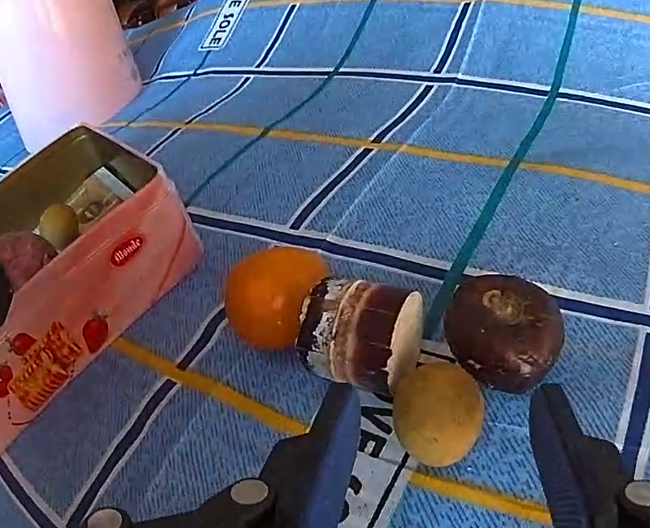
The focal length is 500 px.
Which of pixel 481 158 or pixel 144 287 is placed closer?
pixel 144 287

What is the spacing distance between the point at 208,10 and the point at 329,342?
0.433m

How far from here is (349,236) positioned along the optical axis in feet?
0.698

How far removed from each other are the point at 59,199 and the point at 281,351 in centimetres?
22.4

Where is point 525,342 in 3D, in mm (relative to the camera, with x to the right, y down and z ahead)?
(57, 23, 135)

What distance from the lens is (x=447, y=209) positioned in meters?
0.213

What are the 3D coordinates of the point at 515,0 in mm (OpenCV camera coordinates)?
(123, -186, 295)

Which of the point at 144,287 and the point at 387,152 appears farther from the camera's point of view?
the point at 387,152

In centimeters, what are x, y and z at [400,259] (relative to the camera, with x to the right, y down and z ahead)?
(3.0, -0.2, 19.7)

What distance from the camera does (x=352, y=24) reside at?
354 millimetres

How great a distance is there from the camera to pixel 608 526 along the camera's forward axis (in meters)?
0.061

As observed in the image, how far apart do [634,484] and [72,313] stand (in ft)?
0.652

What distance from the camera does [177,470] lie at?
151 mm

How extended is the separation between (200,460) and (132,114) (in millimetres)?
345

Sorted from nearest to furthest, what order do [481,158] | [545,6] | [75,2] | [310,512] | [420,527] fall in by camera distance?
[310,512]
[420,527]
[481,158]
[545,6]
[75,2]

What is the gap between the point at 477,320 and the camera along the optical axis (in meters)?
0.142

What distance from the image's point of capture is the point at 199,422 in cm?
16.3

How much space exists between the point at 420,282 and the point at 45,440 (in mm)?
168

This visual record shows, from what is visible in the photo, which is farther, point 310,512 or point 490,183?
point 490,183

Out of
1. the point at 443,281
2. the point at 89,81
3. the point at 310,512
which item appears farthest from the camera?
the point at 89,81

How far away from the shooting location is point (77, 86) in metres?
0.390

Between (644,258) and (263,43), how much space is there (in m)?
0.344

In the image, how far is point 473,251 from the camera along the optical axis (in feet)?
0.627
